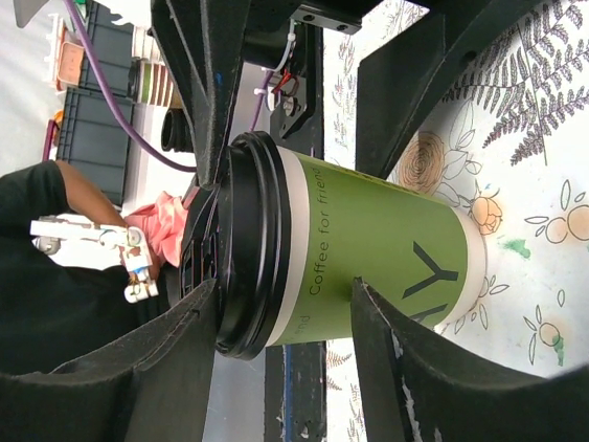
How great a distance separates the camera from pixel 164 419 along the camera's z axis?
0.076 meters

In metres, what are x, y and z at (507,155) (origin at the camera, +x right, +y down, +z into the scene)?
(0.093, -0.029, 0.181)

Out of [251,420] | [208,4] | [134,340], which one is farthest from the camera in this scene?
[251,420]

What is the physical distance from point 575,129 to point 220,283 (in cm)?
14.3

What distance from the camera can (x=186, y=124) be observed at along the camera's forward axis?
2.750 feet

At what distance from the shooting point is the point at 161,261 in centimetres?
104.5

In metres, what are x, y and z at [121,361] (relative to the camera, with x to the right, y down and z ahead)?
(-0.033, 0.027, 0.076)

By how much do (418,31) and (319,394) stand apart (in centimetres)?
25.4

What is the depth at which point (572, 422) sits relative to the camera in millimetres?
36

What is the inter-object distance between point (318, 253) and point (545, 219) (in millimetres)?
94

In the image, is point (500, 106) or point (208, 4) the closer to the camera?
point (208, 4)

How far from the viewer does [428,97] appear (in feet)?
0.619

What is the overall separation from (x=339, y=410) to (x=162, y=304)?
2.653 feet

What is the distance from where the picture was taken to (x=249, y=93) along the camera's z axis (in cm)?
59.8

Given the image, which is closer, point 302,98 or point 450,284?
point 450,284

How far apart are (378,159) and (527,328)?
0.102 metres

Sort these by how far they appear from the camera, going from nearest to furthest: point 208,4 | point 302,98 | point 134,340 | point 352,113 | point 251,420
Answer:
point 134,340 → point 208,4 → point 352,113 → point 302,98 → point 251,420

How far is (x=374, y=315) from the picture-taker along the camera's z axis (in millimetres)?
108

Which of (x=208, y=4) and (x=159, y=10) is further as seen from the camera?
(x=159, y=10)

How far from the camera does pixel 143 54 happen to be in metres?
0.867

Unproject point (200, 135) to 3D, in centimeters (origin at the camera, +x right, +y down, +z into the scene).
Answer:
(-3.9, -3.5, 17.1)

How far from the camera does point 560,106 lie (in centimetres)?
16.2

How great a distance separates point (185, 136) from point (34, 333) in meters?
0.513
